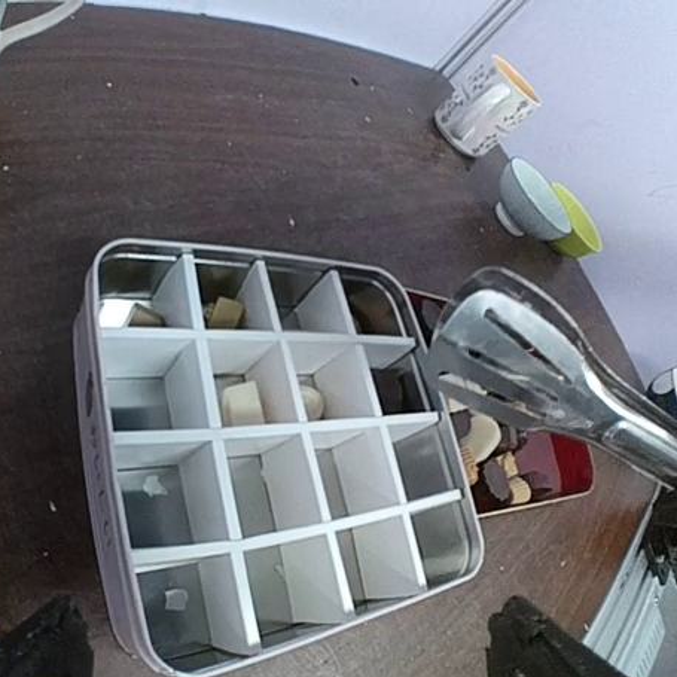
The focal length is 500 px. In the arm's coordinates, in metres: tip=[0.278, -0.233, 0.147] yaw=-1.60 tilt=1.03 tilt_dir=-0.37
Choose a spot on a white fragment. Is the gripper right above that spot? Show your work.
White fragment: at (177, 598)
Going straight down, the gripper lands at: (143, 623)
Gap right in the picture: about 0.015 m
Gap up in the picture: about 0.012 m
Picture right, in the arm's axes = (cos(yaw), sin(yaw)) = (cos(-1.60), sin(-1.60)) = (-0.029, -1.000)
Picture up, in the arm's axes = (-sin(yaw), cos(yaw)) = (1.000, -0.029)
Move = gap right * picture right + gap up * picture up = 0.015 * (-0.029, -1.000) + 0.012 * (1.000, -0.029) = (0.012, -0.015) m
New position = tip + move = (0.278, -0.233) + (0.012, -0.015) = (0.290, -0.248) m
Length of the move = sqrt(0.012^2 + (-0.015)^2) = 0.019 m
Lined up (within 0.02 m)? 0.019 < 0.02, so yes
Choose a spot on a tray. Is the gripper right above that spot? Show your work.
Tray: at (250, 542)
Going straight down, the gripper lands at: (143, 623)
Gap right in the picture: about 0.029 m
Gap up in the picture: about 0.035 m
Picture right, in the arm's axes = (cos(yaw), sin(yaw)) = (cos(-1.60), sin(-1.60)) = (-0.029, -1.000)
Picture up, in the arm's axes = (-sin(yaw), cos(yaw)) = (1.000, -0.029)
Move = gap right * picture right + gap up * picture up = 0.029 * (-0.029, -1.000) + 0.035 * (1.000, -0.029) = (0.034, -0.030) m
New position = tip + move = (0.278, -0.233) + (0.034, -0.030) = (0.312, -0.263) m
Length of the move = sqrt(0.034^2 + (-0.030)^2) = 0.045 m
Lined up (within 0.02 m)? 0.045 >= 0.02, so no
